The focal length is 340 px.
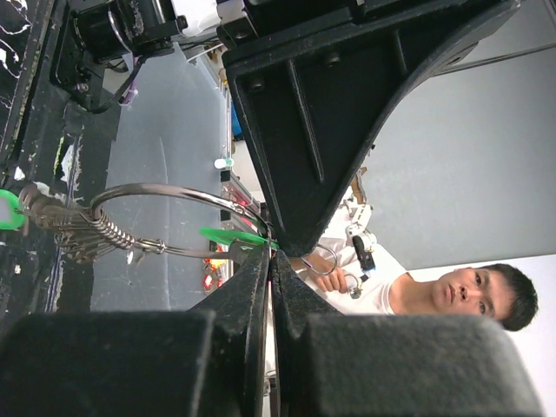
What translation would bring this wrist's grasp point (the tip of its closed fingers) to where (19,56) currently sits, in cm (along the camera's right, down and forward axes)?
(-26.4, -18.1, 20.7)

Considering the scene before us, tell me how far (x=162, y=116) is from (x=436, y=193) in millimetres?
2066

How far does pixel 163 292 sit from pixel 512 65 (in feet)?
9.043

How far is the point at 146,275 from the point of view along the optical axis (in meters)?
0.513

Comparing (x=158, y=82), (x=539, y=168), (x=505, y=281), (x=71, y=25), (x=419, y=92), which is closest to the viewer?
(x=71, y=25)

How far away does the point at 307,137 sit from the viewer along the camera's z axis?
0.130m

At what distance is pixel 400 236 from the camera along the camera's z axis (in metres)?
2.237

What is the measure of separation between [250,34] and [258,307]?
8.9cm

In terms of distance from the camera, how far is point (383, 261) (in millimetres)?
1021

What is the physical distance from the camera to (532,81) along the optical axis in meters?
2.246

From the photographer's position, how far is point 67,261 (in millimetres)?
374

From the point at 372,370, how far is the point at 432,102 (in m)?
2.704

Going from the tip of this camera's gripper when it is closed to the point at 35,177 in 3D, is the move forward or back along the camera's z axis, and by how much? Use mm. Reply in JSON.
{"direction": "forward", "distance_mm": 205}

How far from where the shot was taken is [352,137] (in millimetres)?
130

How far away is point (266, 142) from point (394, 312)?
0.874 meters

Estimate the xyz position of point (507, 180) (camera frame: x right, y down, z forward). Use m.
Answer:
(1.511, -0.196, 2.159)

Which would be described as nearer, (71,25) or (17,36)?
(17,36)

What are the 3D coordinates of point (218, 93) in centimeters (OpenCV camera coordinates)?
(-14.5, -32.1, 93.3)

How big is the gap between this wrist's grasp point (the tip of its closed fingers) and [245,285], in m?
0.052

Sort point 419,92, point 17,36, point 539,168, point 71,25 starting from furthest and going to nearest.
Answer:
1. point 419,92
2. point 539,168
3. point 71,25
4. point 17,36

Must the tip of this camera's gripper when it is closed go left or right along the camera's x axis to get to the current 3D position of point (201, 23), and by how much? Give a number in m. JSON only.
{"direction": "left", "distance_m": 0.084}

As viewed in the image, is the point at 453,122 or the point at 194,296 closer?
the point at 194,296

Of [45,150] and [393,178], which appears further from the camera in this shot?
[393,178]

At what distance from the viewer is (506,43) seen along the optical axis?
7.650 feet

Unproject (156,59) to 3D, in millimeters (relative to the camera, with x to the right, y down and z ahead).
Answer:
(-215, -283, 635)

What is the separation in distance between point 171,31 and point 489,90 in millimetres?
2551

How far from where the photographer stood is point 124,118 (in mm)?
515
